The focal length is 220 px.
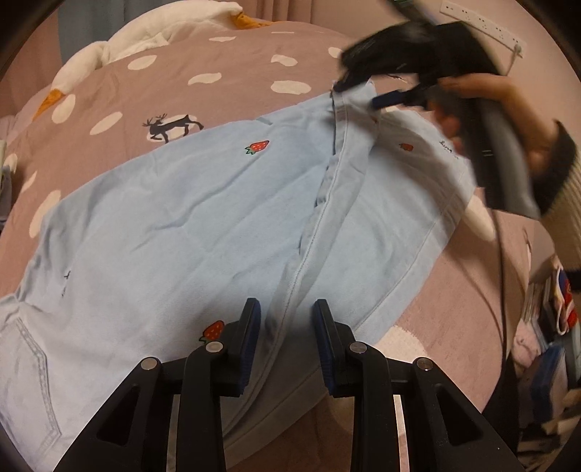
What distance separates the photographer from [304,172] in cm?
17.1

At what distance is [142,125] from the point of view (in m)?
0.219

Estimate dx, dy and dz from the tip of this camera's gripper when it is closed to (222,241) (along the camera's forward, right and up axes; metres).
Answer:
(0.006, -0.042, 0.039)

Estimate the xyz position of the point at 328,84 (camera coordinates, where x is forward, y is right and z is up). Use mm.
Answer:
(309, 67, 285)

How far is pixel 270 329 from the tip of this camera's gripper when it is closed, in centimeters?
2.3

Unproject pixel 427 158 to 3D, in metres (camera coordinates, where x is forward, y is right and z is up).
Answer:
(0.198, 0.152, 0.099)

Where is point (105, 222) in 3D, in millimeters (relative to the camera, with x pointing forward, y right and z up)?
(130, -144, 21)

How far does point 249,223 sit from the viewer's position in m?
0.144

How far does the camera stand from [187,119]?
0.224 metres

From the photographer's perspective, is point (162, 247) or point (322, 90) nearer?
point (162, 247)

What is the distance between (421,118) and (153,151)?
1.173 feet

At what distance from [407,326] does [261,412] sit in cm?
9.6

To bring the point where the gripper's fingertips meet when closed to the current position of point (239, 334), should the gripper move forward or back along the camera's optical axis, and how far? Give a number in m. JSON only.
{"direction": "back", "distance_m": 0.045}

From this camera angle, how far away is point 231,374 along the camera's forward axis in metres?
0.067

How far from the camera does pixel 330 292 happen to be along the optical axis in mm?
125

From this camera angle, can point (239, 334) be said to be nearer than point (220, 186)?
Yes

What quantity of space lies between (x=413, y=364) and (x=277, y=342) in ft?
0.222

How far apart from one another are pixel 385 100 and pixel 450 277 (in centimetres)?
19.3

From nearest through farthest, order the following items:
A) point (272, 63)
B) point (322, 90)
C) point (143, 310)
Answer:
point (143, 310), point (322, 90), point (272, 63)

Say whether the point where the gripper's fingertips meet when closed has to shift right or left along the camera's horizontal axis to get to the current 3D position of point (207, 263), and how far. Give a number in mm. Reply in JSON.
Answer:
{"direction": "left", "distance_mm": 49}

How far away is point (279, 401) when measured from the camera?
94mm

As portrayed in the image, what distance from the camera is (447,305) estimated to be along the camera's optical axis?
0.410 feet

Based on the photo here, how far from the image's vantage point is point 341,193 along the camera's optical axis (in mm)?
158

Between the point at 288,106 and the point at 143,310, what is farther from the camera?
the point at 288,106

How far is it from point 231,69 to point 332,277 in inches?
17.47

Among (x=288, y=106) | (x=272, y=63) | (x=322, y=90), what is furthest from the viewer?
(x=272, y=63)

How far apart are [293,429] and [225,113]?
30.8 centimetres
